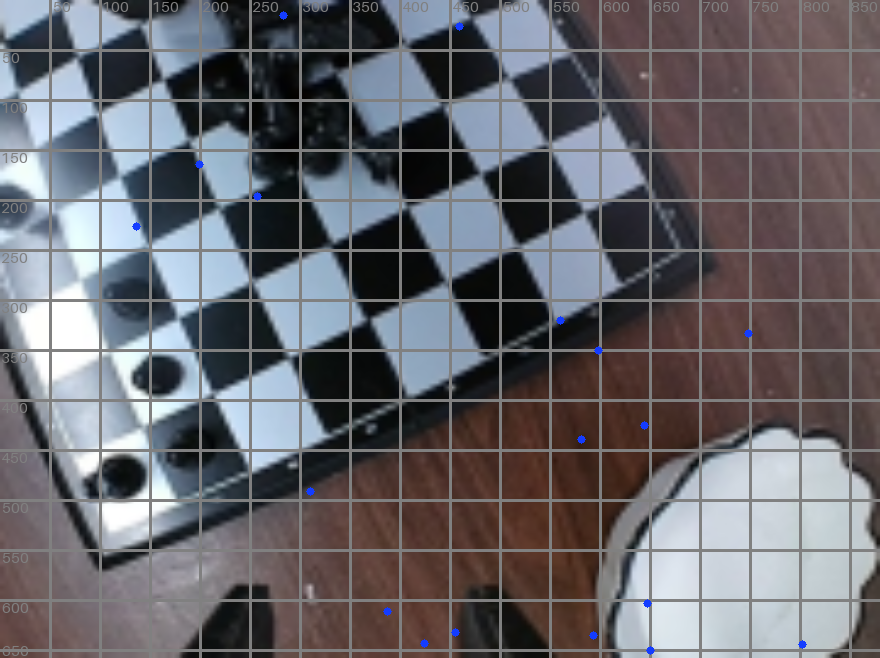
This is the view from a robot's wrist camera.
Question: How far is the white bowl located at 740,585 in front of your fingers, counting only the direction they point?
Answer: 88 mm.

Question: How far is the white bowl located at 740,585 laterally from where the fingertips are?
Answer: Right 174 mm.

